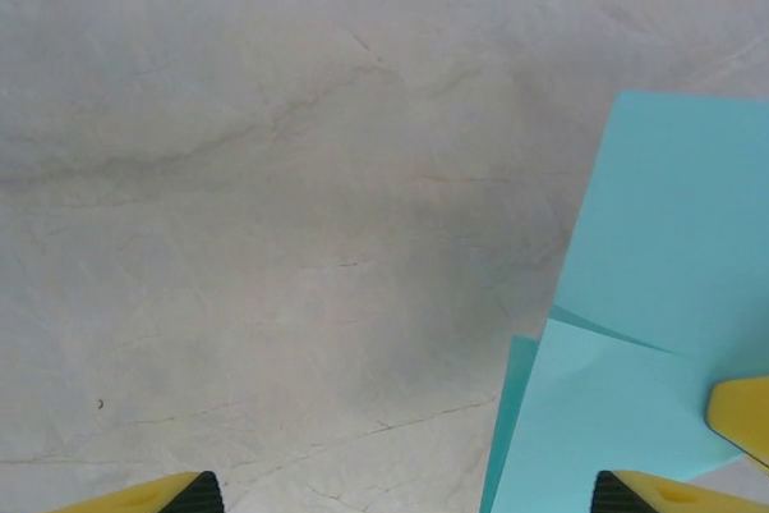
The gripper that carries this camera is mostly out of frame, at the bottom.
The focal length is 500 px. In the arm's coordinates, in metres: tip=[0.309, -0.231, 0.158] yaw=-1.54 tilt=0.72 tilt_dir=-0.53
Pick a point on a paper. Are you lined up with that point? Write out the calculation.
Paper: at (687, 287)
Going straight down, the gripper lands at: (267, 431)
Error right in the image ~ 0.118 m
Error up in the image ~ 0.052 m
Image right, in the arm's axes = (cos(yaw), sin(yaw)) = (cos(-1.54), sin(-1.54)) = (0.031, -1.000)
Image up, in the arm's axes = (-sin(yaw), cos(yaw)) = (1.000, 0.031)
Move = error right * image right + error up * image up = 0.118 * (0.031, -1.000) + 0.052 * (1.000, 0.031) = (0.056, -0.116) m
New position = tip + move = (0.309, -0.231) + (0.056, -0.116) = (0.365, -0.347) m
Length of the move = sqrt(0.056**2 + (-0.116)**2) = 0.129 m
Lined up (within 0.02 m)? 0.129 >= 0.02, so no
